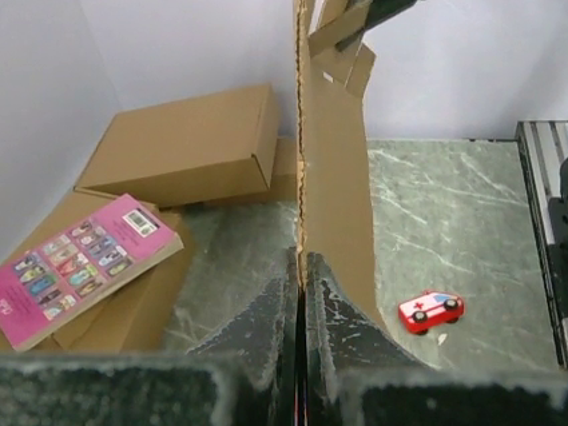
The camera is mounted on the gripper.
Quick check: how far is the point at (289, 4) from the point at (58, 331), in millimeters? 555 millimeters
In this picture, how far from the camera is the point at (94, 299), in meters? 0.559 meters
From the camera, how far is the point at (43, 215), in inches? 32.6 inches
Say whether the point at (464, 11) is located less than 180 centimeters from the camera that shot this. Yep
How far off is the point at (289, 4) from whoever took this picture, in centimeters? 78.8 centimeters
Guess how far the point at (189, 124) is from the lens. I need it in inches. 29.8 inches
